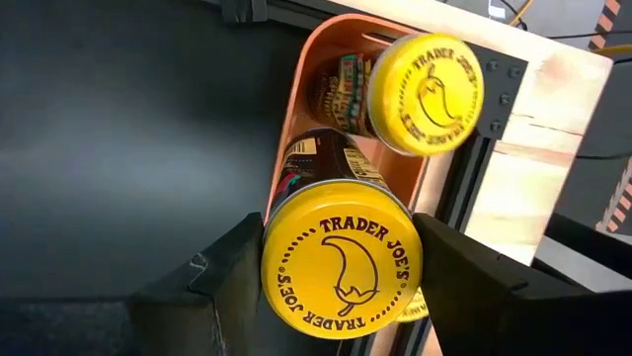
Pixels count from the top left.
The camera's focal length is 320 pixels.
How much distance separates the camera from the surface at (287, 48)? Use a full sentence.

The photo places the surface at (287, 48) at a depth of 8.5 inches.

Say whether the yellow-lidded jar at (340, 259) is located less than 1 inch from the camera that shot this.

No.

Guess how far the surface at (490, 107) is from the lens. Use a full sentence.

Seen from the camera, the surface at (490, 107) lies at a depth of 9.4 inches.

